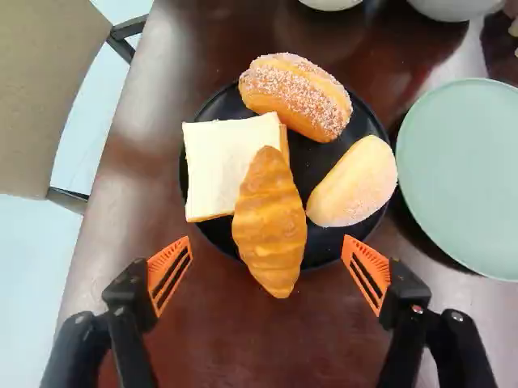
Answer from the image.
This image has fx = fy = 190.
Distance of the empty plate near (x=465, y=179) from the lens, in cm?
23.4 centimeters
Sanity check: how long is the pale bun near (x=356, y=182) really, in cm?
10.3 centimeters
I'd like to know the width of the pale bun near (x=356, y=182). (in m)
0.063 meters
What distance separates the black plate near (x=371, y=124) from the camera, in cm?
24.6 centimeters
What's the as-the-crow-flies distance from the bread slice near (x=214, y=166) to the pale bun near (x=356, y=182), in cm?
14.6 centimeters
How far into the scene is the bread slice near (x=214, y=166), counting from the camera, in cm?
20.9 centimeters
